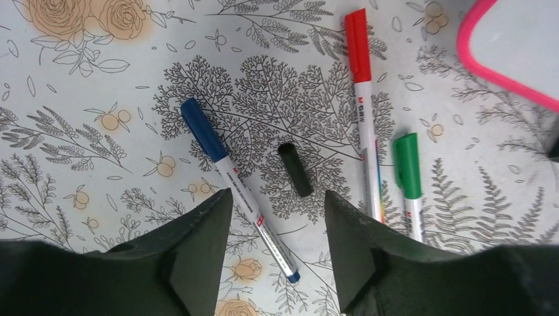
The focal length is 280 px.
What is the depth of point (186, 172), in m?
0.19
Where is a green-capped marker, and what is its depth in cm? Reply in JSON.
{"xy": [409, 174], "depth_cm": 17.8}
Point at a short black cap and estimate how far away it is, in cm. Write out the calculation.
Location: (294, 170)
Edge pixels: (284, 143), (306, 195)
Size in the image = √((306 - 284)² + (195 - 143)²) = 56 px
Physical size ≈ 3.7 cm
Distance = focal length × physical size / size in the image = 280 × 3.7 / 56 = 18.5 cm
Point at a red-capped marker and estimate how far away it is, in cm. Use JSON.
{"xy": [364, 99], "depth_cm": 16.9}
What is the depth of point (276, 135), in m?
0.18
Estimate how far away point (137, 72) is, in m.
0.18
